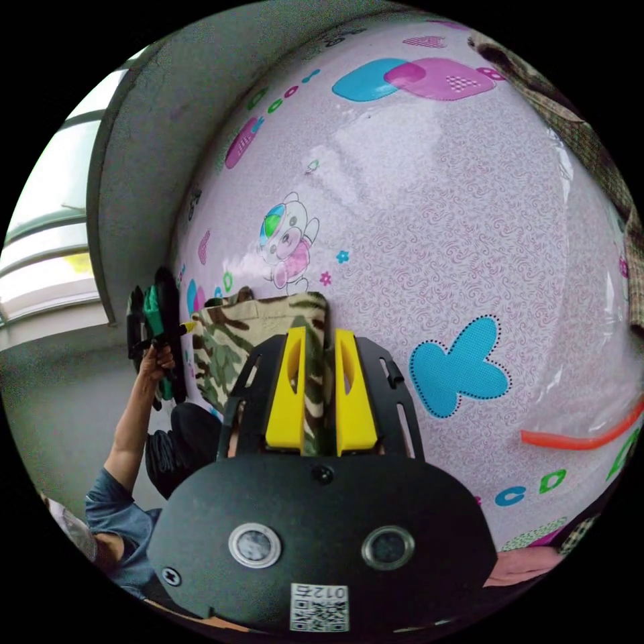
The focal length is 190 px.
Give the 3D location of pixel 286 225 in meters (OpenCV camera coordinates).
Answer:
(-0.047, -0.129, 0.220)

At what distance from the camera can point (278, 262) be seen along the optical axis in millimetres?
237

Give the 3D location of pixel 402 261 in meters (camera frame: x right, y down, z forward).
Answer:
(0.068, -0.055, 0.147)

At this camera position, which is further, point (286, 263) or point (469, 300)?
point (286, 263)

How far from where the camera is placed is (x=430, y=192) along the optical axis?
120 millimetres

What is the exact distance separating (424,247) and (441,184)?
0.06 meters

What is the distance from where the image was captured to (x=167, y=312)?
23.62 inches

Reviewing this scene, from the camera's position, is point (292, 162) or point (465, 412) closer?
point (465, 412)

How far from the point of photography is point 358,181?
155mm

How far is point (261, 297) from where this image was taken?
0.27 meters

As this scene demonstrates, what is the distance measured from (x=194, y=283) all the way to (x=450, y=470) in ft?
2.19

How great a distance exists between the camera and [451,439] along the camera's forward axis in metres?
0.14

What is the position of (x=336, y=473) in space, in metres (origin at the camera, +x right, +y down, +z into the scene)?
(0.004, 0.042, 0.044)

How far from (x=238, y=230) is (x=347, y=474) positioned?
36.3cm

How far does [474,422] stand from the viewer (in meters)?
0.12

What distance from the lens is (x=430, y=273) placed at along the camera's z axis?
0.14 metres

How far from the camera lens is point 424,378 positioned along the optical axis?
5.81 inches

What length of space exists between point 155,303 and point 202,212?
45.0cm

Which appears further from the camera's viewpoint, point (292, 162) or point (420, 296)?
point (292, 162)

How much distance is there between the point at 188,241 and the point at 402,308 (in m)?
0.67

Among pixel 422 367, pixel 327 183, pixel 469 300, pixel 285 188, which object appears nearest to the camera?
pixel 469 300

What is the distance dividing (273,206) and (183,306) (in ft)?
1.86

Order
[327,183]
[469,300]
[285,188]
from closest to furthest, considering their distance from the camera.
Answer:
[469,300], [327,183], [285,188]
